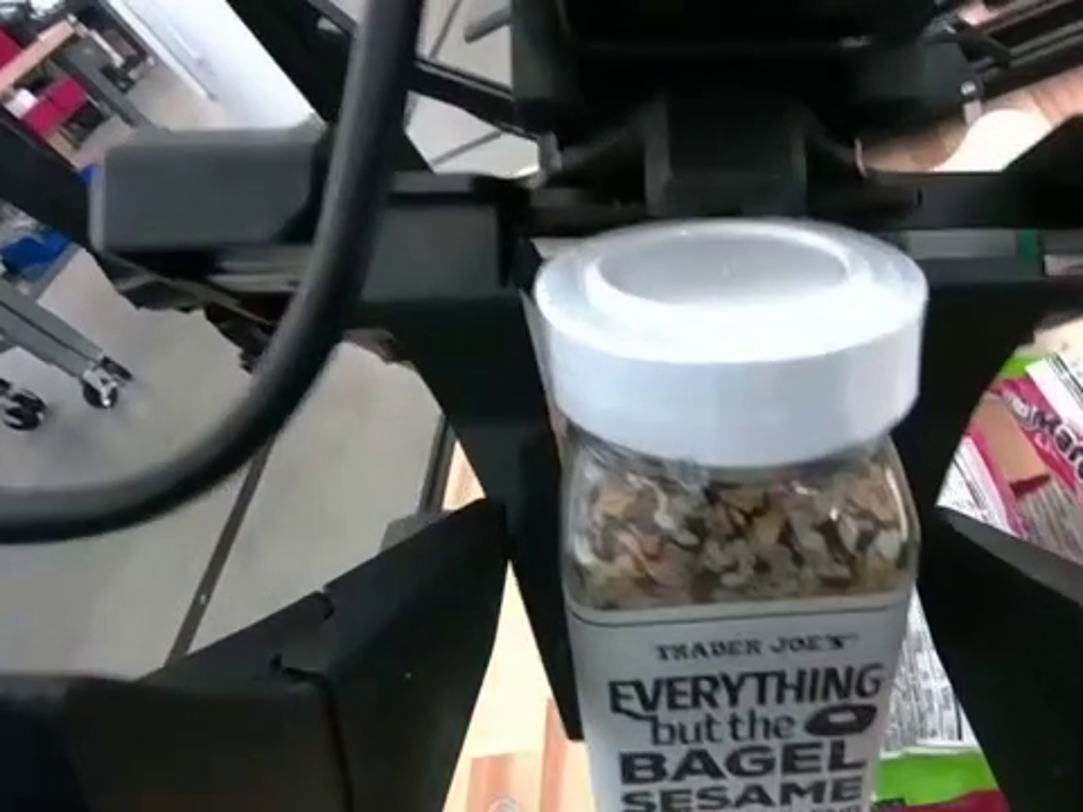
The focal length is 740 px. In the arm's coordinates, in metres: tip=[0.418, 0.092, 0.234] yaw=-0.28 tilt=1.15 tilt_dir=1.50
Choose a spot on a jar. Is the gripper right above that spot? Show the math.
Jar: pixel (729, 542)
Spot straight below the gripper: (719, 535)
Offset right in the picture ≈ 0.008 m
Offset up in the picture ≈ -0.017 m
Picture right, in the arm's axes = (cos(yaw), sin(yaw)) = (cos(-0.28), sin(-0.28)) = (0.961, -0.276)
Picture up, in the arm's axes = (-sin(yaw), cos(yaw)) = (0.276, 0.961)
Move = offset right × picture right + offset up × picture up = 0.008 × (0.961, -0.276) + (-0.017) × (0.276, 0.961) = (0.003, -0.019) m
Target = tip + move = (0.418, 0.092) + (0.003, -0.019) = (0.421, 0.073) m
Distance to move = √(0.003² + (-0.019)²) = 0.019 m
Lined up (within 0.02 m)? 0.019 < 0.02, so yes
